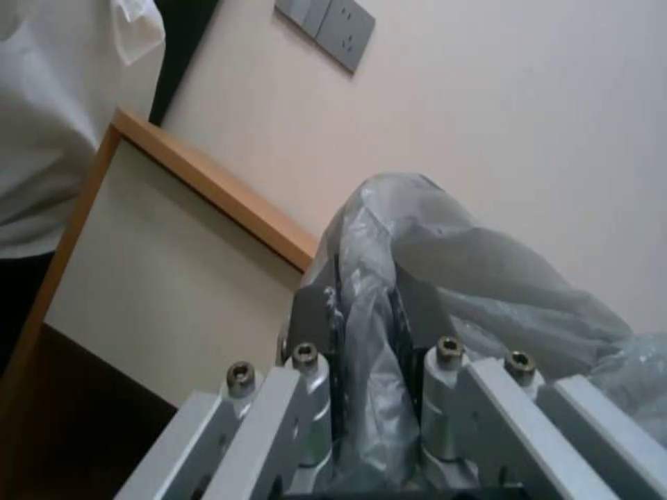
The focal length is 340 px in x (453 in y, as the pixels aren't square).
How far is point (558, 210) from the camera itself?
658 mm

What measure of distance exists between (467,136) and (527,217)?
16.9cm

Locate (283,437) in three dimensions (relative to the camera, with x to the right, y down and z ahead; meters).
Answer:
(-0.012, 0.031, 0.076)

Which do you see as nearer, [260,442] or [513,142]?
[260,442]

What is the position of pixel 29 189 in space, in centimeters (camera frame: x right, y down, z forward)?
(-30.5, -4.9, 33.3)

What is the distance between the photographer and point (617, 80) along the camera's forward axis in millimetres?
625

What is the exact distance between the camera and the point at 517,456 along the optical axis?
0.067 meters

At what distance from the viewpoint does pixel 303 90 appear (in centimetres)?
62.1

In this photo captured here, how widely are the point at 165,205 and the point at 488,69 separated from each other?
0.589m

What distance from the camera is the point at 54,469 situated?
0.452m

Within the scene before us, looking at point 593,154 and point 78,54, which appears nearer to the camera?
point 78,54

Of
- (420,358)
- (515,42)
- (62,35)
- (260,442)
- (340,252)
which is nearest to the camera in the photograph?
(260,442)

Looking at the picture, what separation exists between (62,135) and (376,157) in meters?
0.476

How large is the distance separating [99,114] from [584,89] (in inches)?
31.04

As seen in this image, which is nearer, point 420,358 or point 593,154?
point 420,358

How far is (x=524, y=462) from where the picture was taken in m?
0.065

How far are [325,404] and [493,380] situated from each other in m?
0.045

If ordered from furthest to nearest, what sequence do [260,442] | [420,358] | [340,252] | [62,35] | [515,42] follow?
[515,42] → [62,35] → [340,252] → [420,358] → [260,442]

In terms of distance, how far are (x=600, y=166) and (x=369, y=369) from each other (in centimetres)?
74.7

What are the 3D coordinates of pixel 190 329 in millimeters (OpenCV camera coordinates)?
(-140, 55, 328)

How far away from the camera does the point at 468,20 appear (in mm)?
619

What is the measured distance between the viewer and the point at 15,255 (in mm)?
331

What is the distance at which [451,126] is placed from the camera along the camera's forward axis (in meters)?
0.648
